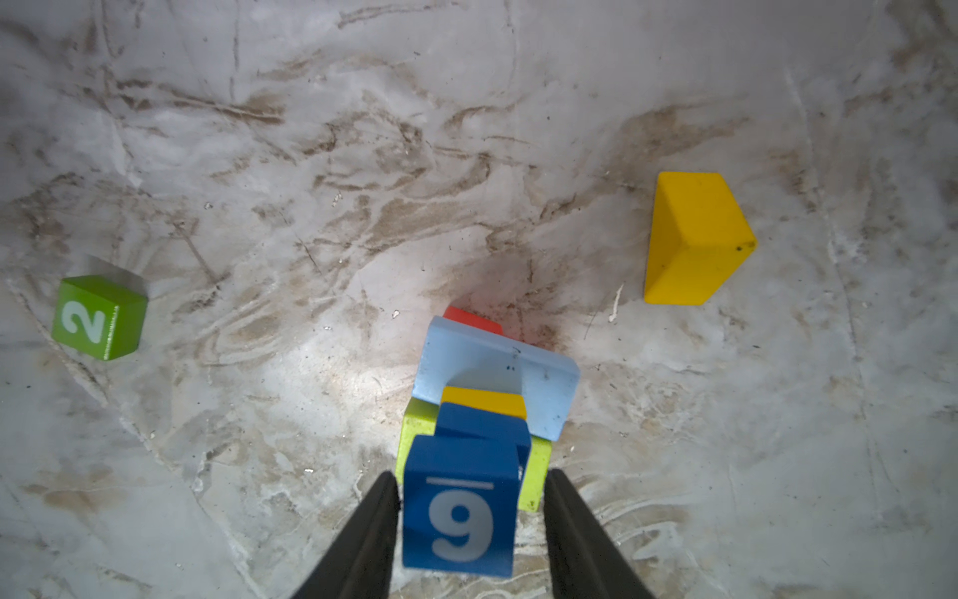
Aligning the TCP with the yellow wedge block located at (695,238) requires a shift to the right.
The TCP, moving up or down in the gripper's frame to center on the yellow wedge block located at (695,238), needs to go 47 mm up.
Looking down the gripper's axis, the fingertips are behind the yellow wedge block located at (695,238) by 66 mm.
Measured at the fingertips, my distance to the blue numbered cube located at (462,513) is 9 mm.
